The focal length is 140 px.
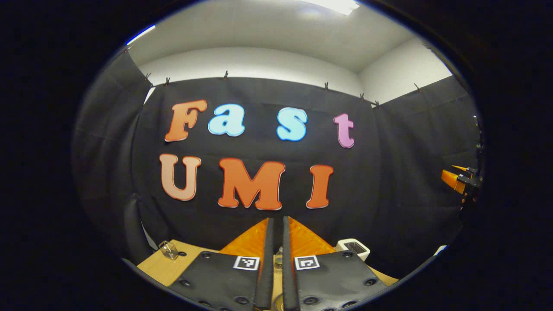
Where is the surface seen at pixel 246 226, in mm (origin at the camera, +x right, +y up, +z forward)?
(-149, -396, 604)

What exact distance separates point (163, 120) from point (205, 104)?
0.293 meters

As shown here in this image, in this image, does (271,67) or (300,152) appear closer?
(300,152)

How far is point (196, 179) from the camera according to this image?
59.7 centimetres

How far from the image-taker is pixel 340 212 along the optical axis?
24.59 inches

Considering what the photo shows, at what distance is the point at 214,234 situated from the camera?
0.585m

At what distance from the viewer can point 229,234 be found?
0.594 metres

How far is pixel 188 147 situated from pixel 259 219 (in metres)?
0.546

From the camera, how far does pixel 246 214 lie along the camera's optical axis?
1.996ft

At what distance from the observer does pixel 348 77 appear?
150.2cm

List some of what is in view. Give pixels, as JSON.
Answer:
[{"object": "wooden table", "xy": [173, 268]}]

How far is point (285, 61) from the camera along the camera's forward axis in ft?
4.497

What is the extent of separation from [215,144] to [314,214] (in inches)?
24.43

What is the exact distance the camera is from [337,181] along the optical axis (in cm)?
63.6

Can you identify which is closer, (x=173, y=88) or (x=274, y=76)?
(x=173, y=88)

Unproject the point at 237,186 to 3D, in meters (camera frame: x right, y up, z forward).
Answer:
(-0.175, -0.151, 0.610)

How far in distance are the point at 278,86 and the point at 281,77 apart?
915 millimetres

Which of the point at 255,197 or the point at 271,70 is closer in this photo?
the point at 255,197
